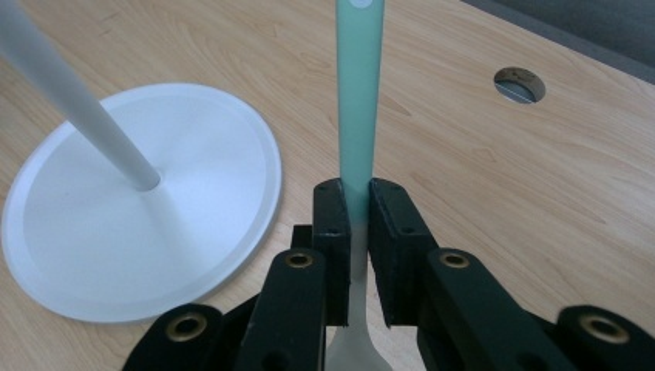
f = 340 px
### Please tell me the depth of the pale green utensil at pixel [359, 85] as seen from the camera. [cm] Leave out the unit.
8.2

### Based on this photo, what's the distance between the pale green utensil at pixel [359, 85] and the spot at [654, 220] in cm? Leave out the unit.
31.1

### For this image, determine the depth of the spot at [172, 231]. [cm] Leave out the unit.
24.2

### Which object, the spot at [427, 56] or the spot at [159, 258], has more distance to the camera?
spot at [427, 56]

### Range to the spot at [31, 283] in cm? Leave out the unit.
22.4

